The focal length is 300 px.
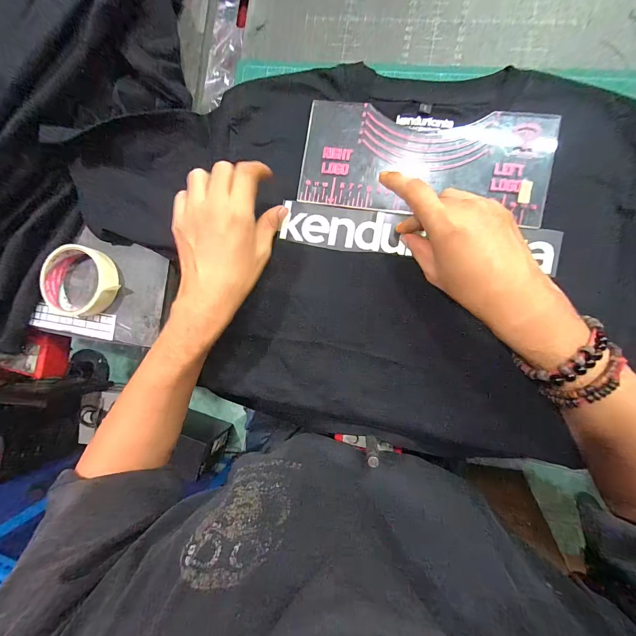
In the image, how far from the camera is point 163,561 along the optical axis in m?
0.196

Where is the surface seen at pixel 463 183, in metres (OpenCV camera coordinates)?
(0.155, -0.143, 0.319)

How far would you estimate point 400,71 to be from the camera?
13.29 inches

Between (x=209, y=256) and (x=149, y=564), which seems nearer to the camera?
(x=149, y=564)

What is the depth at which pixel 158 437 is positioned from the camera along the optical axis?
0.991 ft

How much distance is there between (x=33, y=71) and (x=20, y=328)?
29.6 centimetres

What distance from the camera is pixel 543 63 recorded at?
320mm

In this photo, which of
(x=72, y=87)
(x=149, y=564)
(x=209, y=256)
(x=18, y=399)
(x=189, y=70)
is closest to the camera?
(x=149, y=564)

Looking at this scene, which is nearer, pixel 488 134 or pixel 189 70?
pixel 488 134

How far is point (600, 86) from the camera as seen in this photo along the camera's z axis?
0.991 feet

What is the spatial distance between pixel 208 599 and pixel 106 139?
44.4 centimetres

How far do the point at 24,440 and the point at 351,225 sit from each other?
4.844 ft

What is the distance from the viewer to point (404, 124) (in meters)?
0.335

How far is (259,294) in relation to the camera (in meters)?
0.340

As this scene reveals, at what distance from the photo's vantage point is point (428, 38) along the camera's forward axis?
0.339 metres

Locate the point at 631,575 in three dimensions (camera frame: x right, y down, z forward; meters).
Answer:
(0.226, 0.186, 0.212)

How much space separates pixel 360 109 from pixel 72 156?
333 millimetres

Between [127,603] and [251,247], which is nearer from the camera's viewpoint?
[127,603]

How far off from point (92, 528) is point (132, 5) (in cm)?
50.8

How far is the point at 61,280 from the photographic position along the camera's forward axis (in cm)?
39.0

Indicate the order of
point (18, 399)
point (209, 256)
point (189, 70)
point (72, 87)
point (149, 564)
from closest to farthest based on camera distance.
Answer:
point (149, 564) → point (209, 256) → point (72, 87) → point (189, 70) → point (18, 399)

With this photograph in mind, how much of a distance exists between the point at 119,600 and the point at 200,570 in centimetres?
4.6

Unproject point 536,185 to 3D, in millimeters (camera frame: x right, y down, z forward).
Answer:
(223, -135, 305)
